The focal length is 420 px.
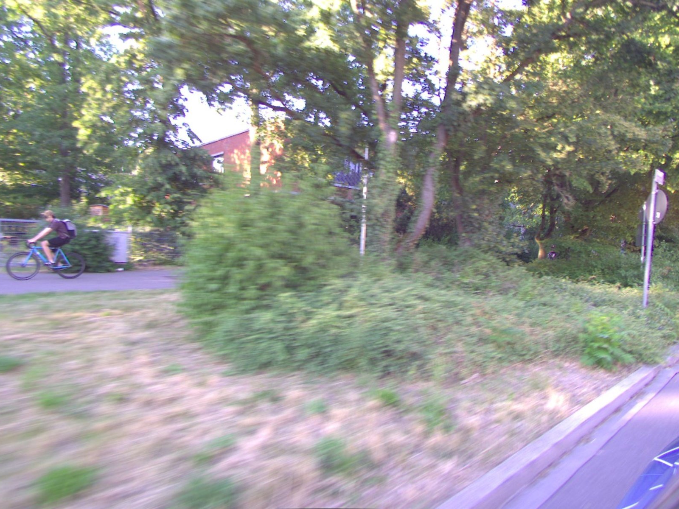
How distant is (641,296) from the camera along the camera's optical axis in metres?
9.20

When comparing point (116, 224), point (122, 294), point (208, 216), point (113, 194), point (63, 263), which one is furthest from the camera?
point (113, 194)

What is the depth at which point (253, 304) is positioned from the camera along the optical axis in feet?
16.6

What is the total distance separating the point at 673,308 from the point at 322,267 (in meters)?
7.35

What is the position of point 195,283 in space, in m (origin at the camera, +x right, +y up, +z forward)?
(-1.82, -0.36, 5.25)

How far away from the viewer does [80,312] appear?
634 cm

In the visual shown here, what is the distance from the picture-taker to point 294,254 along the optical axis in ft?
17.6

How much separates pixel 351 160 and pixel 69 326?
591 centimetres

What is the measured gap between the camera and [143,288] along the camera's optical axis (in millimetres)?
9495

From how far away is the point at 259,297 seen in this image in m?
5.17

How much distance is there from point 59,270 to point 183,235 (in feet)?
23.7

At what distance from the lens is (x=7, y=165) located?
71.8 feet

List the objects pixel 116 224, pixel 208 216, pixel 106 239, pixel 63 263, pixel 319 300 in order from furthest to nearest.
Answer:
pixel 116 224 > pixel 106 239 > pixel 63 263 > pixel 208 216 > pixel 319 300

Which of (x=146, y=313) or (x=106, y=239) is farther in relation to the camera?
(x=106, y=239)

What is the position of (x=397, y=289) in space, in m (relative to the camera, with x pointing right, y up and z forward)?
(0.77, -0.44, 5.64)

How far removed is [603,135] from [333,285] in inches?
259

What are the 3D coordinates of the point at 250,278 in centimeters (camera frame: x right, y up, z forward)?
(-110, -28, 514)

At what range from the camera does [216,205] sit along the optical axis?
5.24 m

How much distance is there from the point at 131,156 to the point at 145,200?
7.02 feet

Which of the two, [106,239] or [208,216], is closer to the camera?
[208,216]

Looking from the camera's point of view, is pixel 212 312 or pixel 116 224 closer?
pixel 212 312

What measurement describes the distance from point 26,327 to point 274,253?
131 inches

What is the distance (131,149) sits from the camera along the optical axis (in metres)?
16.8
